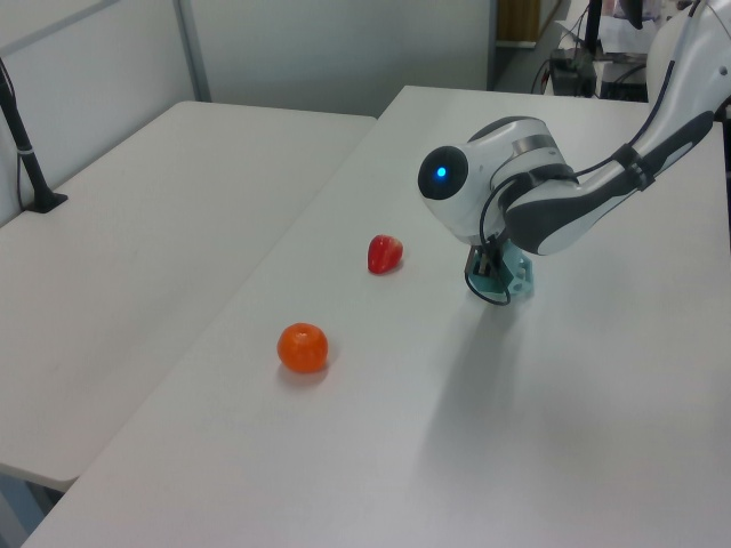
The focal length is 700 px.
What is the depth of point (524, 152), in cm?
84.0
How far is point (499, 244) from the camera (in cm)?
102.3
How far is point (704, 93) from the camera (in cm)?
76.1
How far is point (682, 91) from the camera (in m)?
0.765
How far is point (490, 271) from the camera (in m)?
1.064
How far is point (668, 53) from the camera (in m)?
0.773
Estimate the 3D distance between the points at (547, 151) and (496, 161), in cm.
6.3
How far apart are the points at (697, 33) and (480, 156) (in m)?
0.265
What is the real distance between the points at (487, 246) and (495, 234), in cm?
4.6
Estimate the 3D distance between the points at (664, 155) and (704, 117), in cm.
5.7
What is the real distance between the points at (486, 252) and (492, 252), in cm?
2.2
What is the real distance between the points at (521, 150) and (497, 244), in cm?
20.7
